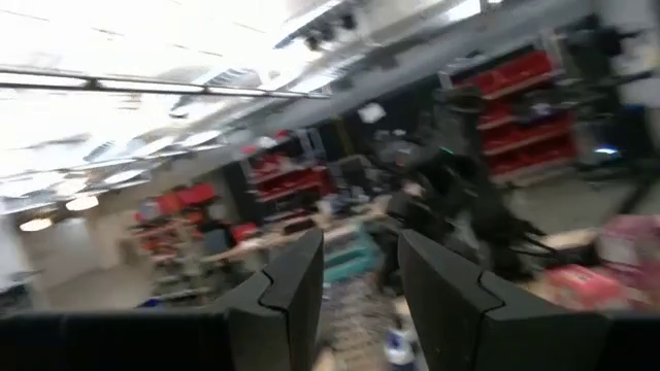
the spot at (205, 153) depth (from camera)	501 centimeters
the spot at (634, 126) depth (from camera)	325 centimeters
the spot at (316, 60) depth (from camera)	451 centimeters
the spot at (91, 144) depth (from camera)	451 centimeters
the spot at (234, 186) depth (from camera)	500 centimeters
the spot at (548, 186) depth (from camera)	387 centimeters
